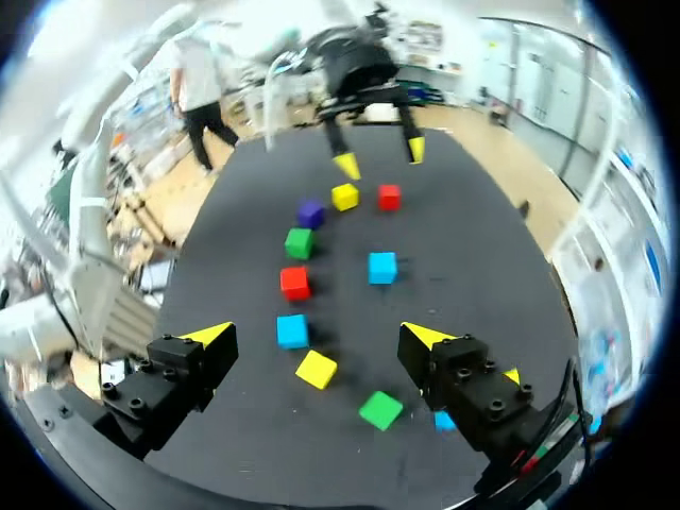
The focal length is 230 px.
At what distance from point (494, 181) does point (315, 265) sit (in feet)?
1.577

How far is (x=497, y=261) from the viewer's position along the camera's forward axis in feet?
0.925

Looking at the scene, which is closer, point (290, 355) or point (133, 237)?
point (290, 355)

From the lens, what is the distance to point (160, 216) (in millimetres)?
1661

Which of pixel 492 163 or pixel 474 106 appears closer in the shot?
pixel 492 163

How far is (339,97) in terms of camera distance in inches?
8.99

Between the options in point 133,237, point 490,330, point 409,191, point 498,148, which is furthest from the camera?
point 498,148

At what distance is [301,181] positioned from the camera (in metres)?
0.440

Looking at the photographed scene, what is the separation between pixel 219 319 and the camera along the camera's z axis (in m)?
0.264

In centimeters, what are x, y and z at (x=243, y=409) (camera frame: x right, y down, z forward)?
(-9.1, 18.1, 19.0)

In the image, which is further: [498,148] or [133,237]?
[498,148]

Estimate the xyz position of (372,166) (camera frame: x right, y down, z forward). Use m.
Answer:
(0.102, -0.176, 0.460)

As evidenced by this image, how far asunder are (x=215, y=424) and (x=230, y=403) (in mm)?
38

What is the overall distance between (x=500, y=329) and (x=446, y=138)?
1.899 feet

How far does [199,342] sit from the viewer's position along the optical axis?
0.074m

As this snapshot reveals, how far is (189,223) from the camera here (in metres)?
1.547

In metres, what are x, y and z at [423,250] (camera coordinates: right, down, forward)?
(0.145, 0.004, 0.310)

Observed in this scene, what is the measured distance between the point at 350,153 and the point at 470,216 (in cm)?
25.9

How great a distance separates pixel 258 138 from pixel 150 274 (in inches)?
30.66

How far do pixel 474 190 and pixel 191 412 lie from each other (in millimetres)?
619

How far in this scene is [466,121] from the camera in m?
2.641

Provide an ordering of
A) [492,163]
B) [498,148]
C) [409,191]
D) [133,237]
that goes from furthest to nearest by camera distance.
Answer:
[498,148]
[492,163]
[133,237]
[409,191]

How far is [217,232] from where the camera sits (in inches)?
14.50
